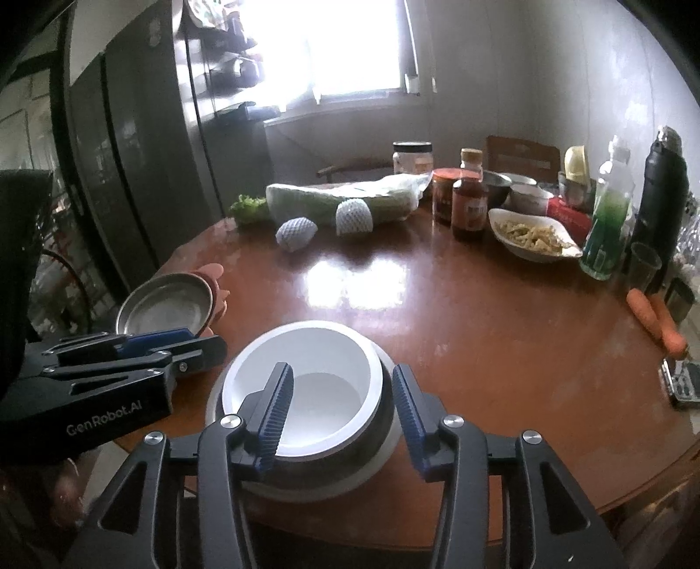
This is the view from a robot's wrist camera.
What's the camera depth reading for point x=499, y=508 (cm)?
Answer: around 12.5 centimetres
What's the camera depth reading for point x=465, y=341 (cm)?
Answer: around 25.4 centimetres
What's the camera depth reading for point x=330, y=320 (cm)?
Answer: around 30.5 centimetres
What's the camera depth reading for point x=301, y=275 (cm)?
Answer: around 38.6 centimetres
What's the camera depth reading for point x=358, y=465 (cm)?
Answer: around 13.6 centimetres
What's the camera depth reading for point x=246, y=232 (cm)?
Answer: around 55.5 centimetres
